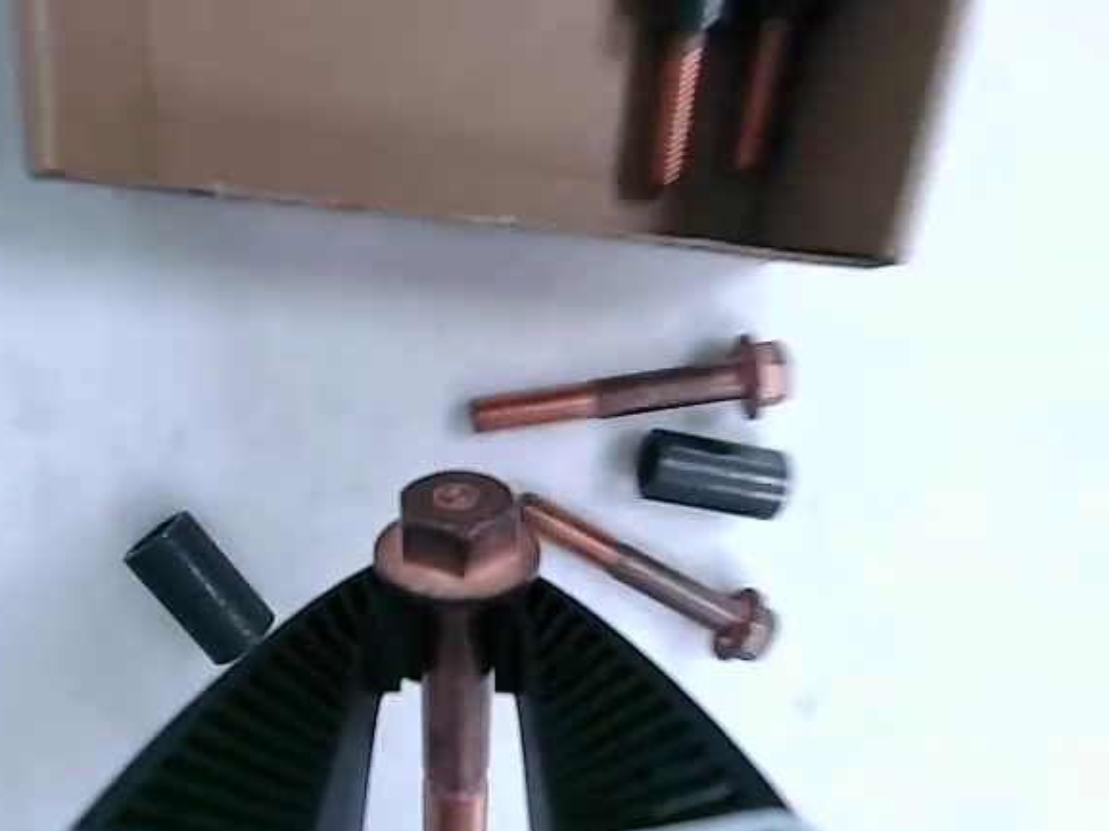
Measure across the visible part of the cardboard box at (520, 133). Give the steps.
True size: about 16.0 cm
Opposite edges: (23, 133), (931, 133)
Size in pixels = 931 - 23 = 908 px
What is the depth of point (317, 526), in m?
0.225
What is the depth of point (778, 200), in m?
0.208
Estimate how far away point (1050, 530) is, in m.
0.250
